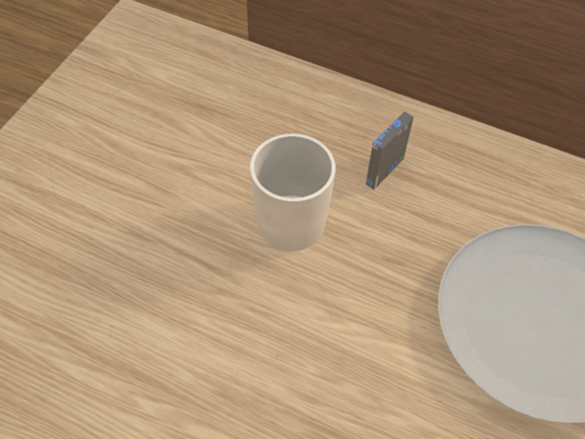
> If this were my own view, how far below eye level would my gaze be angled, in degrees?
about 56 deg
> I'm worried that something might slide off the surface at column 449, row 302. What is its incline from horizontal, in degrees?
about 24 deg
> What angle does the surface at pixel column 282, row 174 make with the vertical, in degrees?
about 3 deg
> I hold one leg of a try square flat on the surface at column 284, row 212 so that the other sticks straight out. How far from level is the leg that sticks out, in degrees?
about 2 deg
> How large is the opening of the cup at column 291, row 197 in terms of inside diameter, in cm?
about 6.5 cm
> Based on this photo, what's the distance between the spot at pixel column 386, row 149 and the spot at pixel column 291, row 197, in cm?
about 10.0 cm
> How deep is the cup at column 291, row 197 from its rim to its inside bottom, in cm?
about 8.1 cm
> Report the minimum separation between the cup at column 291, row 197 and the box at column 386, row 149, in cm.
about 4.9 cm
